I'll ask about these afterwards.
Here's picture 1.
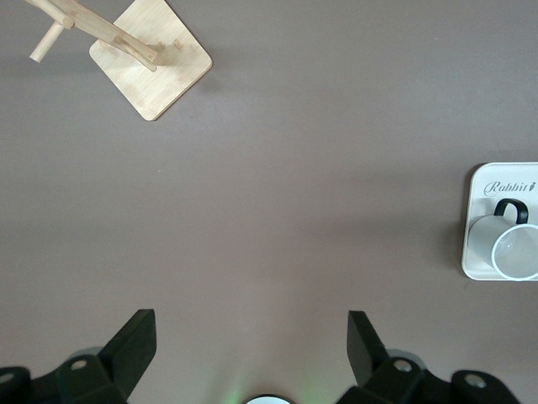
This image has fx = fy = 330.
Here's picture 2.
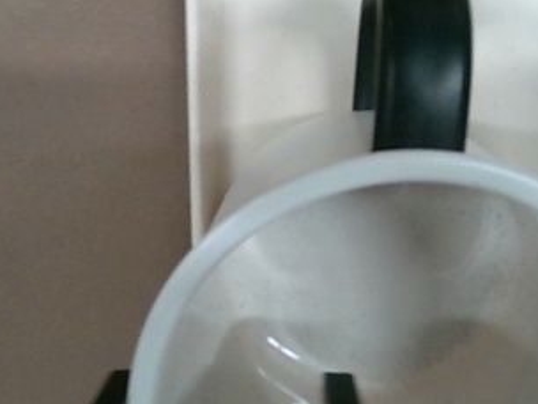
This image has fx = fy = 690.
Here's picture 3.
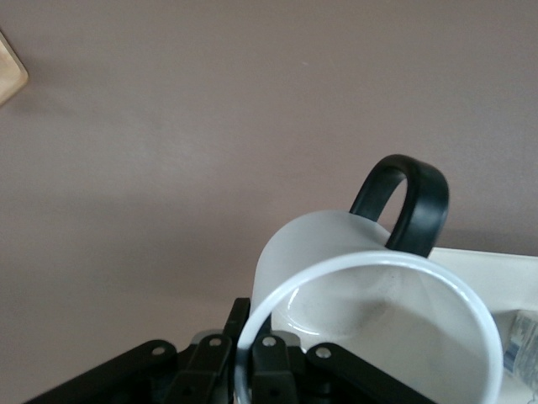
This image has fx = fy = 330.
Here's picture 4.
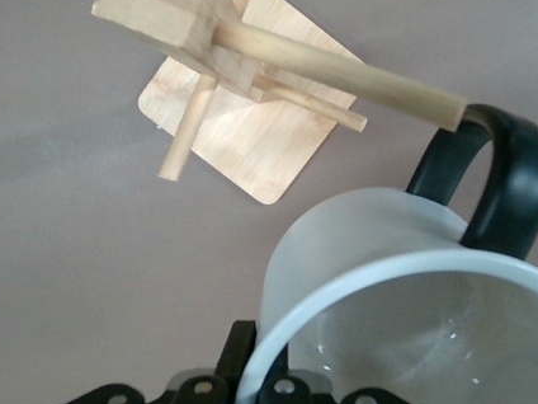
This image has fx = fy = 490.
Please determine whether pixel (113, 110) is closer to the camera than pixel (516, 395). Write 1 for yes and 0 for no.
0
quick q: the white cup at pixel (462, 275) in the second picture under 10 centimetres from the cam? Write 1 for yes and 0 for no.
0
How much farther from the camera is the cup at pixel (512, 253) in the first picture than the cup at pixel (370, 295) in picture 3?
41 centimetres
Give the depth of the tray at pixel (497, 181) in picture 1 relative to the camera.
58 centimetres
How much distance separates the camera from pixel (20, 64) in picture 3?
44 centimetres
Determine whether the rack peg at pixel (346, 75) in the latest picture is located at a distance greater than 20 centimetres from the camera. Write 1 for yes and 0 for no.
0
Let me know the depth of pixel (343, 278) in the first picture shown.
63 centimetres
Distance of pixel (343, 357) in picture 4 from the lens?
19 centimetres
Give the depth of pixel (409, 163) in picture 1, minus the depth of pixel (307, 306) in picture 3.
39 centimetres
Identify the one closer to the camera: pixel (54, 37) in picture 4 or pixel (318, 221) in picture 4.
pixel (318, 221) in picture 4
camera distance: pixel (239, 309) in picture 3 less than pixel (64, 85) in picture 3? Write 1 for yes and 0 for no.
1
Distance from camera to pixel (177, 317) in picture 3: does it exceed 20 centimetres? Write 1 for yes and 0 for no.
1
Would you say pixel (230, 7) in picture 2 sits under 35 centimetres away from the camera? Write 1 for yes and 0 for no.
1
